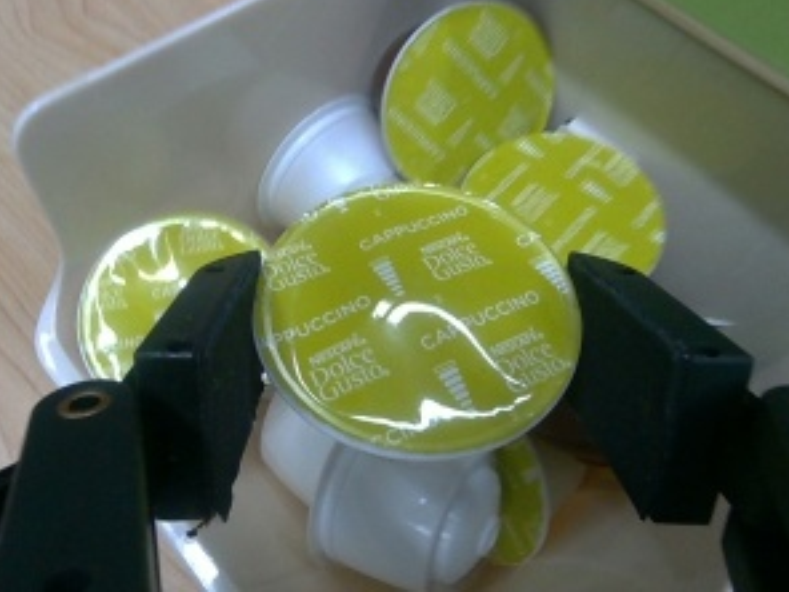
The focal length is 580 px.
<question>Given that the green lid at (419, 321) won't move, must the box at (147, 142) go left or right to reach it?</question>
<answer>right</answer>
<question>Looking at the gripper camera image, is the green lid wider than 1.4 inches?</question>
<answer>yes</answer>
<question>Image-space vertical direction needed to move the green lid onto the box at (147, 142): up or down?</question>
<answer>up</answer>
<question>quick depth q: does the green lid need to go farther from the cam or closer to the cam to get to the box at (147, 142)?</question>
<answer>farther</answer>
